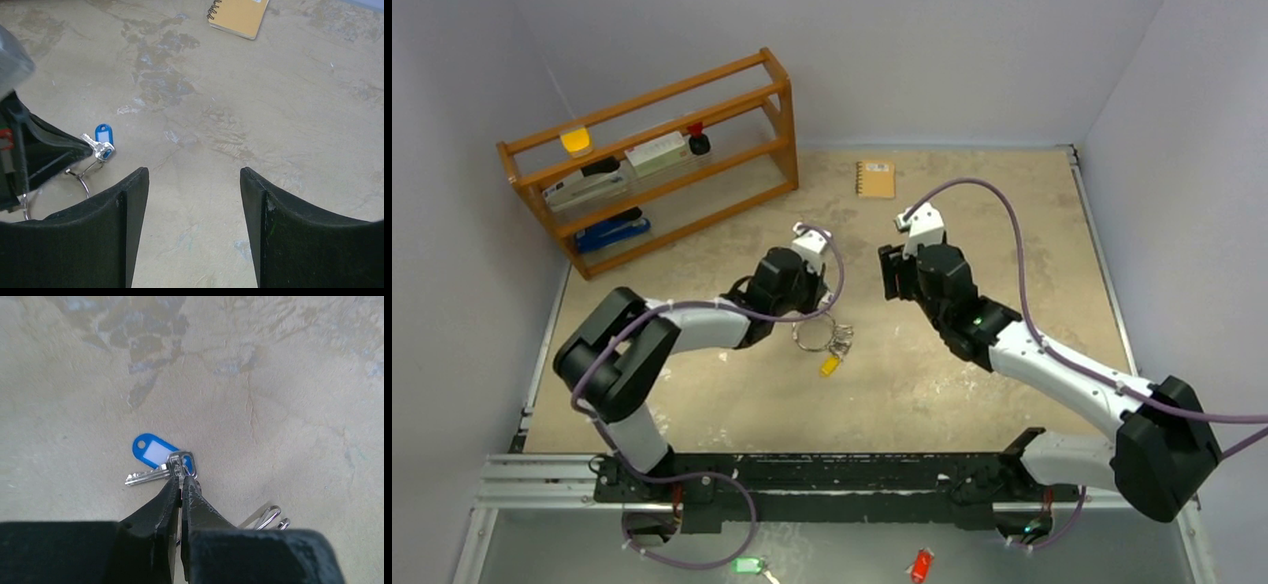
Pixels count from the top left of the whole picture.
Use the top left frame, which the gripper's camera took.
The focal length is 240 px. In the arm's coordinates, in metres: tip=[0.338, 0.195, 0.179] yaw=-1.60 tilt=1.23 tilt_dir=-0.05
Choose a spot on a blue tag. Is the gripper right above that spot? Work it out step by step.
Blue tag: pixel (103, 133)
Where the gripper would land: (189, 201)
Gap right in the image ≈ -0.119 m
Gap up in the image ≈ 0.089 m
Image right, in the arm's axes = (cos(yaw), sin(yaw)) = (cos(-1.60), sin(-1.60)) = (-0.029, -1.000)
Image up, in the arm's axes = (-sin(yaw), cos(yaw)) = (1.000, -0.029)
Move = gap right · image right + gap up · image up = -0.119 · (-0.029, -1.000) + 0.089 · (1.000, -0.029) = (0.092, 0.116) m
Goal = tip + move = (0.338, 0.195) + (0.092, 0.116) = (0.430, 0.311) m
Length of the move = √(0.092² + 0.116²) = 0.148 m
Lined up (within 0.02 m)? 0.148 ≥ 0.02, so no
